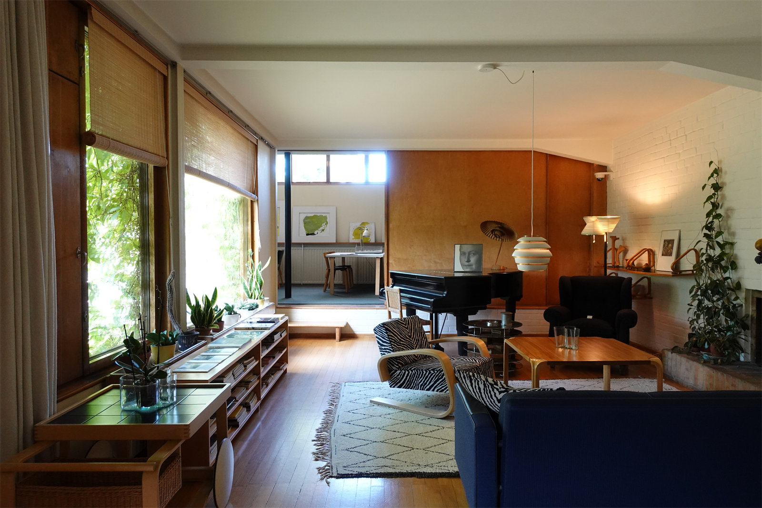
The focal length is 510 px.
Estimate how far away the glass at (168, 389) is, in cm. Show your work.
Edges: (167, 369), (167, 405)
Real size ≈ 18.5 cm
Size in the image = 405 − 369 = 36 px
Distance from the camera = focal length × real size / size in the image = 510 × 18.5 / 36 = 262.1 cm
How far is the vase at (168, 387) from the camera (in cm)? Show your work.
Edges: (168, 368), (167, 405)
Real size ≈ 19.1 cm
Size in the image = √((168 − 167)² + (405 − 368)²) = 37 px
Distance from the camera = focal length × real size / size in the image = 510 × 19.1 / 37 = 263.3 cm
